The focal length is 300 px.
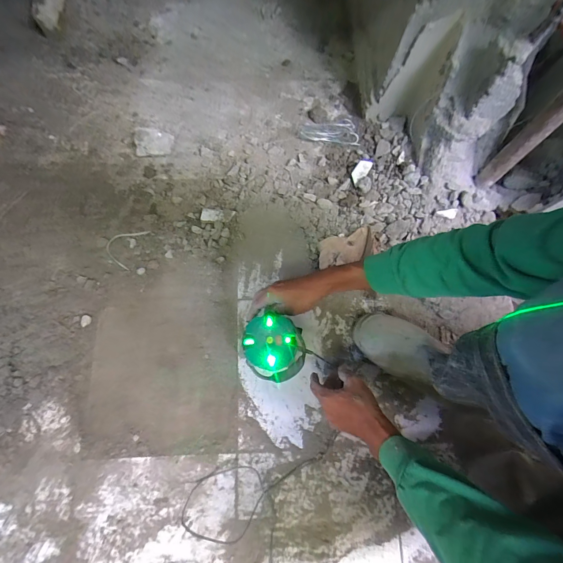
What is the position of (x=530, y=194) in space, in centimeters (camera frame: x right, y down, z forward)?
(66.9, -23.3, 81.5)

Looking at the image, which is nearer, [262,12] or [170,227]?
[170,227]

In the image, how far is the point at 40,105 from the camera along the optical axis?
0.832m

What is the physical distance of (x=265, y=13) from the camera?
40.88 inches

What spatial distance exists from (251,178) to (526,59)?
1.846 feet

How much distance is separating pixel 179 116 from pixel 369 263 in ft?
2.249

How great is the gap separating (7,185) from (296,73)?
816 millimetres

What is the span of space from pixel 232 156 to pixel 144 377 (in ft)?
1.821

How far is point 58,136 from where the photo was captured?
0.810 meters

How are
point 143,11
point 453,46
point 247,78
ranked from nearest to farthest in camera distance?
point 453,46 → point 247,78 → point 143,11

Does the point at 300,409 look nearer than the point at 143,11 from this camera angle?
Yes

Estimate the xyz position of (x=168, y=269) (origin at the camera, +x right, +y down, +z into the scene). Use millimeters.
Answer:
(-255, -27, 686)

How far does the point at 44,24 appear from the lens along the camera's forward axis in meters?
0.900

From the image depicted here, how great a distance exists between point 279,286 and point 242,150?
428 mm

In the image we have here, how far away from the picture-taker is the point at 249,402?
61.4 cm

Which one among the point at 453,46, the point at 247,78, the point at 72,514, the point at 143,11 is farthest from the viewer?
the point at 143,11

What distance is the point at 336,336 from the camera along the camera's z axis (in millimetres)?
652

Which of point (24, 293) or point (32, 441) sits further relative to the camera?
point (24, 293)

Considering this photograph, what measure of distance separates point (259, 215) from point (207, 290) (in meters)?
0.208

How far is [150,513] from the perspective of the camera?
22.10 inches

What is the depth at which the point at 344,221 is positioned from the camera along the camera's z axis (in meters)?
0.709

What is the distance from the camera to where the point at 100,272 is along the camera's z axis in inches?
26.95

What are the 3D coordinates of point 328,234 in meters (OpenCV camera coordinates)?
(0.109, -0.107, 0.698)
